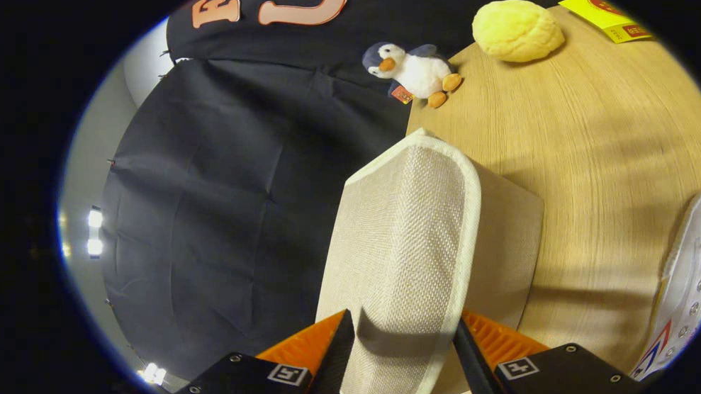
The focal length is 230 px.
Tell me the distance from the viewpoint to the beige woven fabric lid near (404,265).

11.3cm

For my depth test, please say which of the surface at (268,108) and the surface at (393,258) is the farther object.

The surface at (268,108)

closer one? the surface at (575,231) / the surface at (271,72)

The surface at (575,231)

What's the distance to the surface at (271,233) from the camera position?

81.4cm

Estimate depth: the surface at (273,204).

82.3cm

